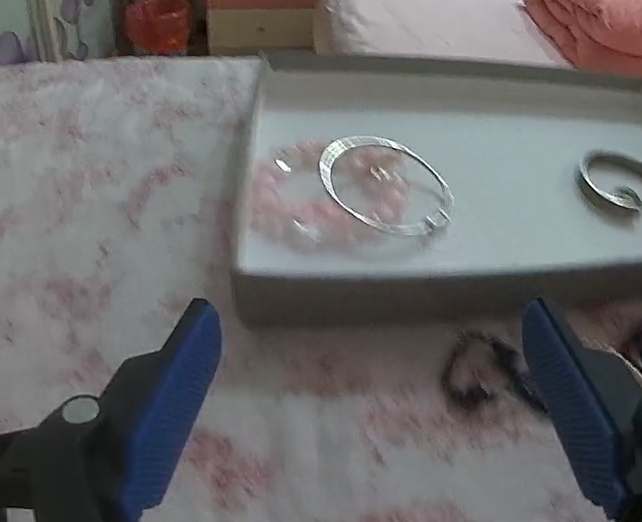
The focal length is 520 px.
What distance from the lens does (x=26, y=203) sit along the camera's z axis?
10.59 inches

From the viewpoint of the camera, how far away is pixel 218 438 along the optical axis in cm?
18.3

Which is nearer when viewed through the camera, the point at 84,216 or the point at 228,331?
the point at 228,331

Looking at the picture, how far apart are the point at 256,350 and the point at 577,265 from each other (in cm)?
14.0

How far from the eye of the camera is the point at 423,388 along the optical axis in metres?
0.20

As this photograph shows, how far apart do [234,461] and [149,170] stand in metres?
0.18

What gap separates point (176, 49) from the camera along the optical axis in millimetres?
1785

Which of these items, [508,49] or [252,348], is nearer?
[252,348]

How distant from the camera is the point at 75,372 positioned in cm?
19.7

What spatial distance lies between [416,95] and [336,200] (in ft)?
0.48

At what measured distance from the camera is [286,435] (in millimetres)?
186

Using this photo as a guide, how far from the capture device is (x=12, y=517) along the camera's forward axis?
14.9 cm

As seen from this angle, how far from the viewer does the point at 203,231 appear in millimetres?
260

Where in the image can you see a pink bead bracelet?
(291, 210)

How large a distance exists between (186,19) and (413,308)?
1.88 metres

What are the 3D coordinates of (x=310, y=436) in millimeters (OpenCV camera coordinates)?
(-5, 66, 186)

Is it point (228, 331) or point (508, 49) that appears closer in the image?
point (228, 331)

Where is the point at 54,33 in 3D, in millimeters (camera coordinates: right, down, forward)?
(-847, -657, 1326)
